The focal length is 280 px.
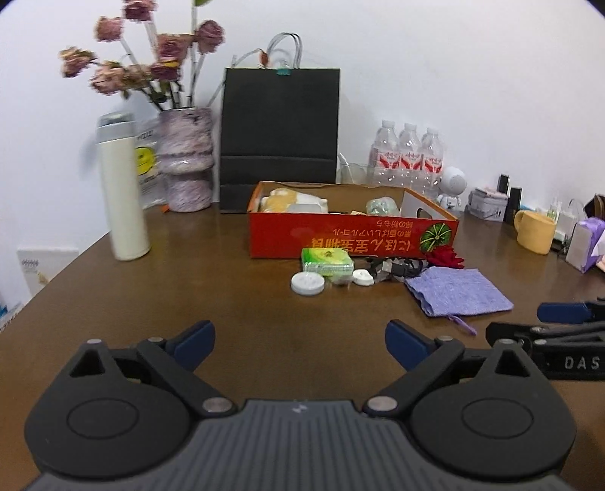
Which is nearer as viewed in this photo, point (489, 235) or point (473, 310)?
point (473, 310)

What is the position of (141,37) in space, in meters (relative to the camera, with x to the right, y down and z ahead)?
(-0.426, -0.575, 0.491)

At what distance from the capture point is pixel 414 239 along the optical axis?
0.410 meters

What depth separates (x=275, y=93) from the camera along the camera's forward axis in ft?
1.728

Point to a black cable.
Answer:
[393,268]

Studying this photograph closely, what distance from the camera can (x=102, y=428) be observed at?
0.041 metres

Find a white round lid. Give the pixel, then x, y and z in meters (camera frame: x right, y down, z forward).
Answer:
[307, 283], at (0.008, 0.036, 0.337)

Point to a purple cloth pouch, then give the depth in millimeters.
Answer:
(458, 291), 315 millimeters

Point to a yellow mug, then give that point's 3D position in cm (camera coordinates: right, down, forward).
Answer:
(535, 230), at (52.8, -5.1, 47.1)

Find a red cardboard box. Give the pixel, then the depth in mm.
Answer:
(340, 236), 400 mm

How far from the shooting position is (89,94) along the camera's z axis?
1.779ft

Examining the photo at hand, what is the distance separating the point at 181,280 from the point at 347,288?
0.709 ft

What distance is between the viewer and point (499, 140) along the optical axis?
0.660 m

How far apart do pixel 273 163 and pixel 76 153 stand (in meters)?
0.633

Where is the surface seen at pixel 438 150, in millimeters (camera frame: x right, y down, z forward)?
(359, -268, 641)

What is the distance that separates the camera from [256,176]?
58.9 centimetres

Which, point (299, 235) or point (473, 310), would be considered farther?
point (299, 235)

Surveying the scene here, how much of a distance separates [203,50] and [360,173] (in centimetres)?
47.9

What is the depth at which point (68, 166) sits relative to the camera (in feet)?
2.057

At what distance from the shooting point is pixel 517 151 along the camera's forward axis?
2.205 feet

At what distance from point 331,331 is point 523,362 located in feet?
0.712

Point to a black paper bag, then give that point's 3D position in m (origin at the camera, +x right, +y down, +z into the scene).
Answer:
(280,136), at (-0.044, -0.247, 0.560)
